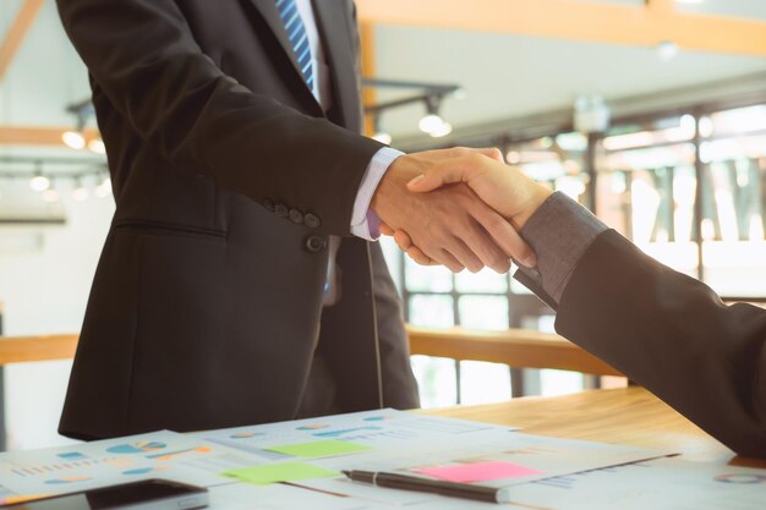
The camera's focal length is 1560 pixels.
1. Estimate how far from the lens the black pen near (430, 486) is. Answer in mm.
The depth is 1162 mm.
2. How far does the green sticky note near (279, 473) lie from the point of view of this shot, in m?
Maybe 1.242 m.
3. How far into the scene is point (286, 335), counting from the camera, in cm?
Somewhere near 165.5 cm.
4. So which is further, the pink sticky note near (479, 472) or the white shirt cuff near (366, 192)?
The white shirt cuff is the farther one.
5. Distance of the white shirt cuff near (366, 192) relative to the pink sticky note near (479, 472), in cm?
They're about 34.1 cm apart.
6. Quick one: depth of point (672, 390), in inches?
It's 51.3 in away.
